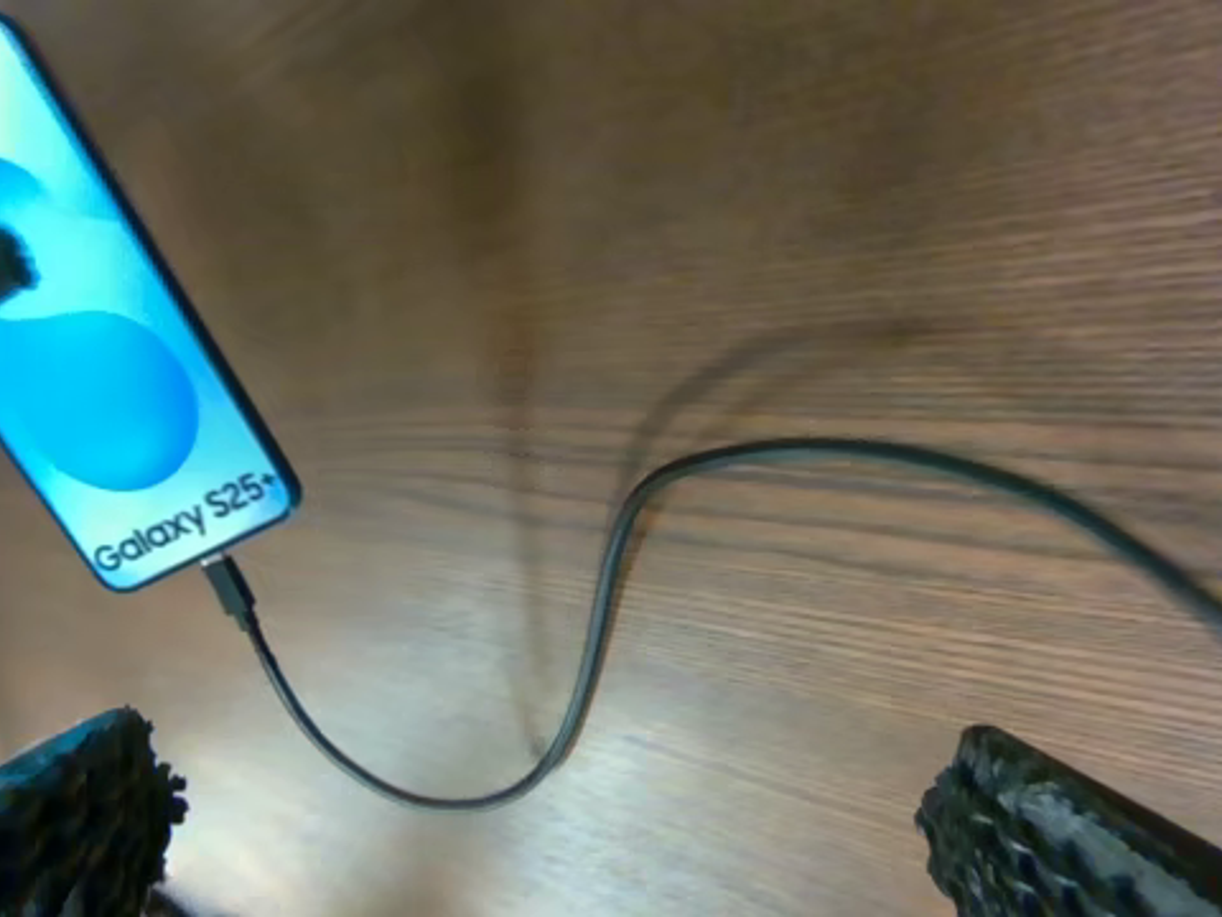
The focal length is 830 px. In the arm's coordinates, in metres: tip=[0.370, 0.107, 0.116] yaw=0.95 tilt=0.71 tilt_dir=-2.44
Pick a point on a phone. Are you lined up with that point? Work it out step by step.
Phone: pixel (87, 365)
Where the gripper would land, going straight down: (911, 500)
Offset right in the image ≈ -0.200 m
Offset up in the image ≈ 0.022 m
Image right, in the arm's axes = (cos(yaw), sin(yaw)) = (cos(0.95), sin(0.95)) = (0.582, 0.813)
Image up, in the arm's axes = (-sin(yaw), cos(yaw)) = (-0.813, 0.582)
Move = offset right × image right + offset up × image up = -0.200 × (0.582, 0.813) + 0.022 × (-0.813, 0.582) = (-0.134, -0.150) m
Target = tip + move = (0.370, 0.107) + (-0.134, -0.150) = (0.236, -0.043) m
Distance to move = √((-0.134)² + (-0.150)²) = 0.201 m
Lined up (within 0.02 m)? 0.201 ≥ 0.02, so no
